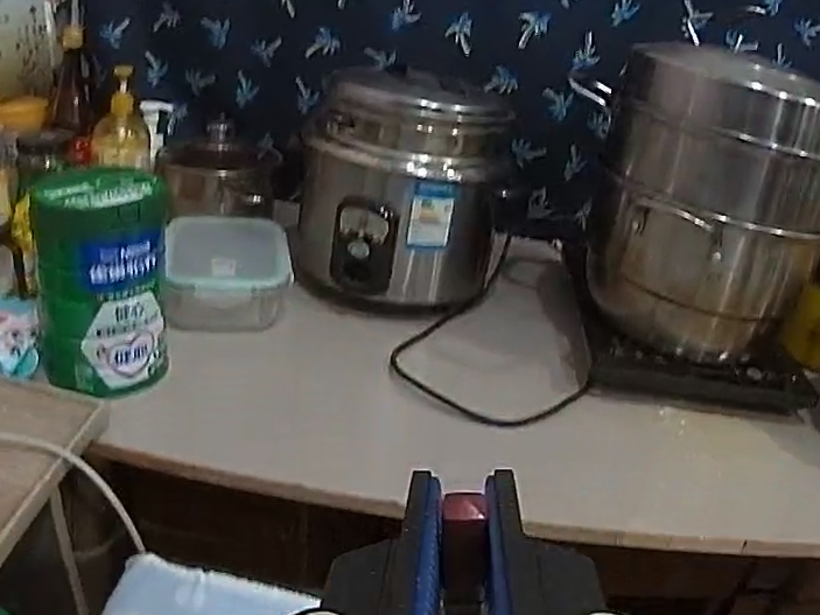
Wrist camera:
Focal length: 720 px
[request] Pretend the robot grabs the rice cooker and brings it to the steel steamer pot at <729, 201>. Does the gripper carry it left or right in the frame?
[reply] Right
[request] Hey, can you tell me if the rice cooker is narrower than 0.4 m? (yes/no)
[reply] Yes
